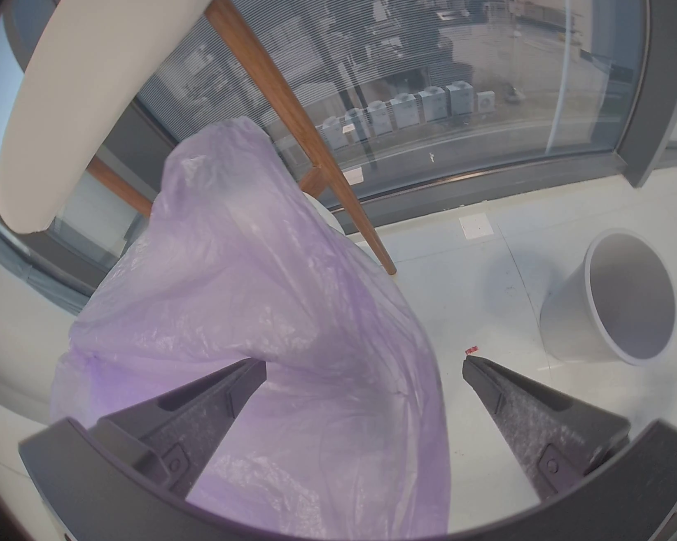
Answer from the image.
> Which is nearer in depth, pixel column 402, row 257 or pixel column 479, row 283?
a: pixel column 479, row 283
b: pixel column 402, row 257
a: pixel column 479, row 283
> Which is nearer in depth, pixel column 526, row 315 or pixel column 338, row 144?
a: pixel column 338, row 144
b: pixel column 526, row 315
b: pixel column 526, row 315
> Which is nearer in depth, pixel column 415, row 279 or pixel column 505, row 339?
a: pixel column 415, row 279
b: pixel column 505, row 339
b: pixel column 505, row 339
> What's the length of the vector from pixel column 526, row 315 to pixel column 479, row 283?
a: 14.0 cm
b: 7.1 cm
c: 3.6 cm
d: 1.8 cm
a: 14.0 cm
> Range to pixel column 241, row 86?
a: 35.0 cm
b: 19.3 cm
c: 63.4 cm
a: 35.0 cm
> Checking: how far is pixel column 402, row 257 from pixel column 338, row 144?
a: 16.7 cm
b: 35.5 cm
b: 35.5 cm
